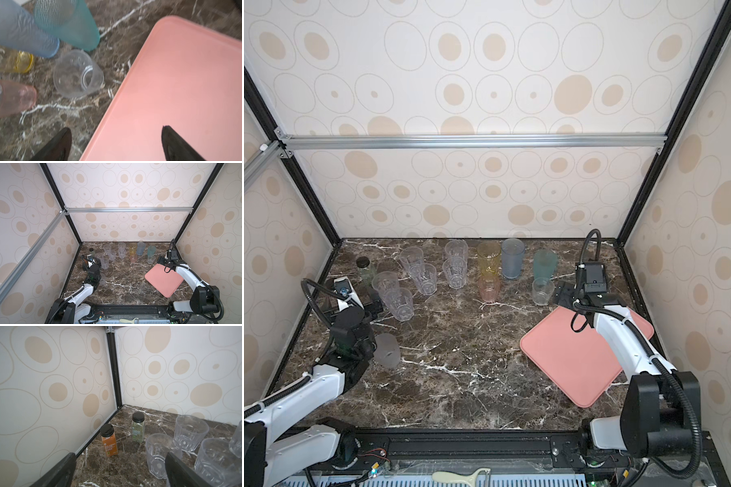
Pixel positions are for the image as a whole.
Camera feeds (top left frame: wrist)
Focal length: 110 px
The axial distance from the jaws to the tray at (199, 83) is 110 millimetres.
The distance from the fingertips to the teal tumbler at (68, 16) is 157 millimetres.
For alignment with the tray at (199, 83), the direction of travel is right.
